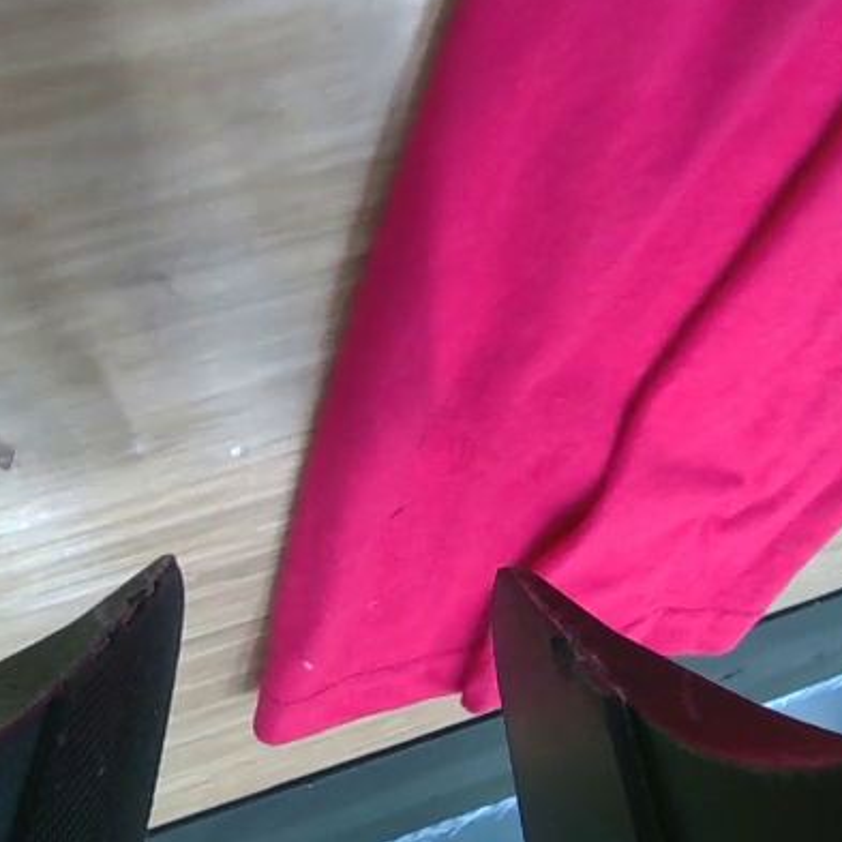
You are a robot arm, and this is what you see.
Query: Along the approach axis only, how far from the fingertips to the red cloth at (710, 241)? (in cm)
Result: 6.0 centimetres.
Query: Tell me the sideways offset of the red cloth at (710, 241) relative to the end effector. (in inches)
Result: Right: 2.9 inches.
